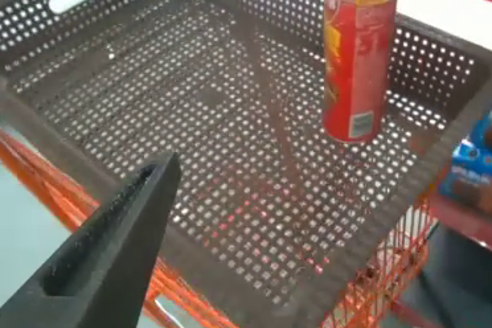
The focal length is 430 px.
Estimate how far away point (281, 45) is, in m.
0.56
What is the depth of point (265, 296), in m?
0.37
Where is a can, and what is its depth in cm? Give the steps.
Pixel: (356, 42)
Edge pixels: (324, 46), (389, 46)
Size in pixels = 389 - 324 = 65 px
True size ≈ 5.5 cm
Depth = focal length × true size / size in pixels = 430 × 5.5 / 65 = 36.4 cm
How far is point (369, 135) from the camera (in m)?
0.46
